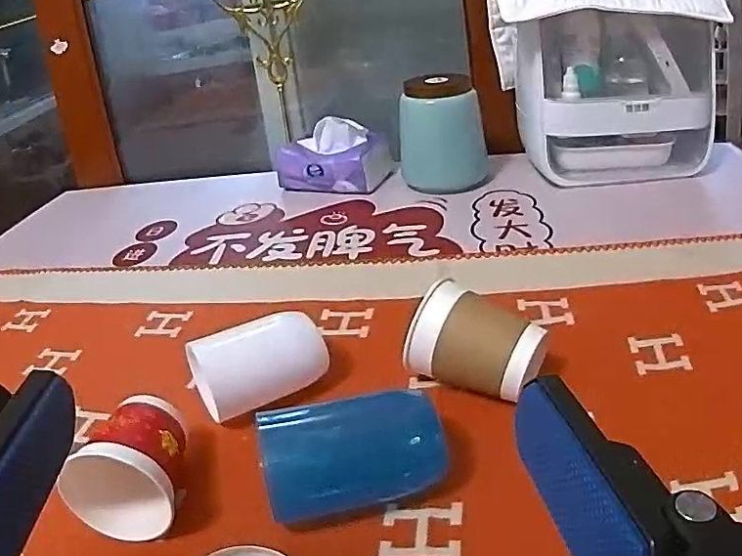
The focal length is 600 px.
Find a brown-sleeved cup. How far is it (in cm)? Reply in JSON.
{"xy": [475, 340], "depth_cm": 38.2}
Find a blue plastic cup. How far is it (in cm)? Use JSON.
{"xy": [348, 457], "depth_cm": 31.0}
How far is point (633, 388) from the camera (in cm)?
37.1
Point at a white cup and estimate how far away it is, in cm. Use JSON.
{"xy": [257, 364], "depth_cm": 41.2}
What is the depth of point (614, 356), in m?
0.408
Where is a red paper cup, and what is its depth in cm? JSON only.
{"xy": [128, 467], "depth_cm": 31.2}
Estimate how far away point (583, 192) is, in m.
0.692
